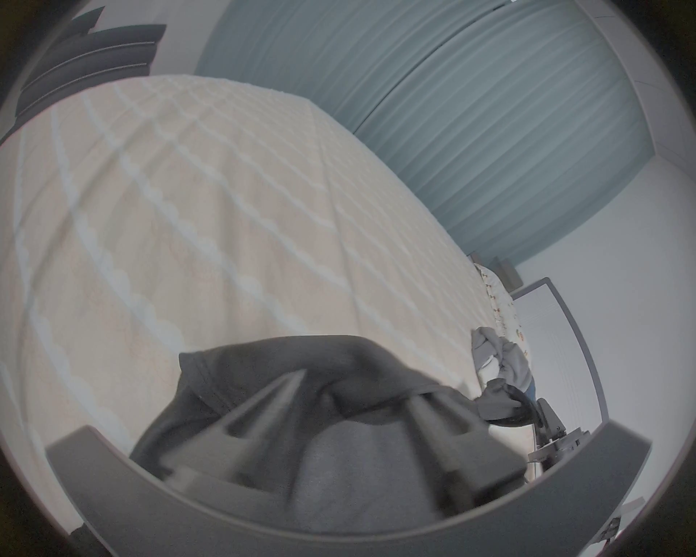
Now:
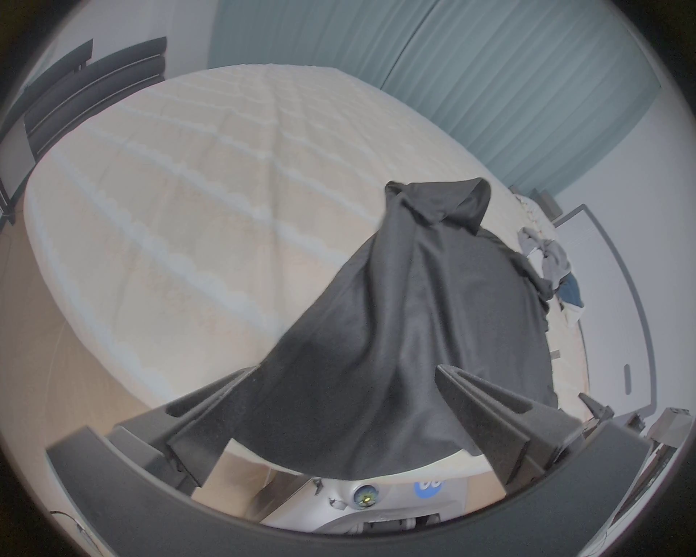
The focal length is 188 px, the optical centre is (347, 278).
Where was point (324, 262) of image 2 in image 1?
out of view
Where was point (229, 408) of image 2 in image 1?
on the gripper
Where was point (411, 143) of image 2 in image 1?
[340, 214]
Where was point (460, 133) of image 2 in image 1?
[429, 193]
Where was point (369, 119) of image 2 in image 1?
[282, 170]
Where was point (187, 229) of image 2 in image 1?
out of view
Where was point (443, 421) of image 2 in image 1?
out of view
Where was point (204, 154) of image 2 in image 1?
out of view
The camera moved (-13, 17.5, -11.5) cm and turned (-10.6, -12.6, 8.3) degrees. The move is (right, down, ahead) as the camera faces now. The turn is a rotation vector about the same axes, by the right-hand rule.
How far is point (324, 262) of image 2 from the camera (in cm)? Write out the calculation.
Match in image 1: out of view, so can't triangulate
Depth ≈ 15.7 cm
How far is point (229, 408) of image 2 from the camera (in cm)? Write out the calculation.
Match in image 1: it moves with the camera, so can't triangulate
Depth ≈ 6.1 cm
